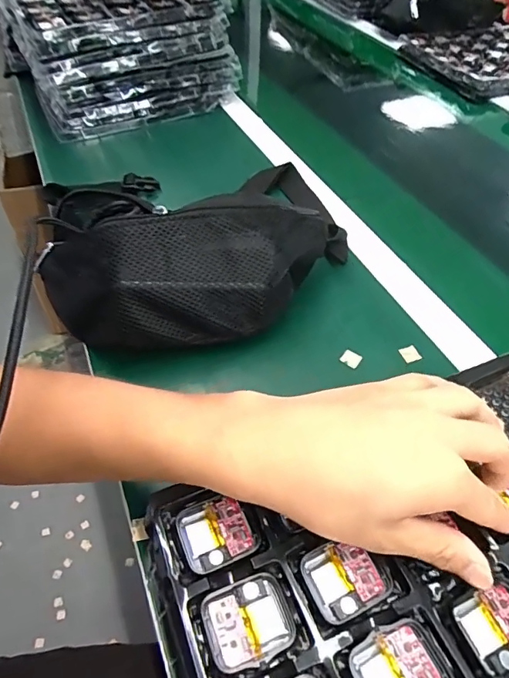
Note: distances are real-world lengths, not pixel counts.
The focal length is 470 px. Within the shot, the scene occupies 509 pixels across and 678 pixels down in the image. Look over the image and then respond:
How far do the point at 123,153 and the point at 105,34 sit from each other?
0.502ft

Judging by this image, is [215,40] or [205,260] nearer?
[205,260]

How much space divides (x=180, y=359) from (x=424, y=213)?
1.337ft

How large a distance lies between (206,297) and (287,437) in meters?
0.189

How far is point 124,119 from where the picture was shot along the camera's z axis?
67.4cm

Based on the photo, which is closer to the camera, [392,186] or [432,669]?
[432,669]

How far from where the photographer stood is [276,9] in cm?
131.9

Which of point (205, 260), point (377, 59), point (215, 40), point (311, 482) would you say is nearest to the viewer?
point (311, 482)

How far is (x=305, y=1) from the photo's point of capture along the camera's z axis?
3.687 ft

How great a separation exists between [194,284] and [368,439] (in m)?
0.208

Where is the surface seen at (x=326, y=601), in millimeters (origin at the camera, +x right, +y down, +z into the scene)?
(38, 137, 244)

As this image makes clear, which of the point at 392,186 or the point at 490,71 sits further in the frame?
the point at 490,71

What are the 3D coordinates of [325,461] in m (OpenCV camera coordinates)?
(0.033, 0.058, 0.220)

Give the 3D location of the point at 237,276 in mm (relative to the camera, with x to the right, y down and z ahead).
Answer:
(-14, -52, 391)

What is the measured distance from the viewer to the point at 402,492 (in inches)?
8.52

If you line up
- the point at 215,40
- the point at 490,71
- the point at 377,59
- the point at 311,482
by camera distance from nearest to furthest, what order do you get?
1. the point at 311,482
2. the point at 215,40
3. the point at 490,71
4. the point at 377,59

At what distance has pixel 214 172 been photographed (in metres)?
0.751

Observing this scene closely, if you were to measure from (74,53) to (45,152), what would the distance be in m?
0.207

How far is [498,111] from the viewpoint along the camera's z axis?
82.2 cm

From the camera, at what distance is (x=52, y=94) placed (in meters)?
0.623

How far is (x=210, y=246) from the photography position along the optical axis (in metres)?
0.387

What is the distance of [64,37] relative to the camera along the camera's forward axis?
22.68 inches

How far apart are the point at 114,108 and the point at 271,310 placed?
0.451 meters
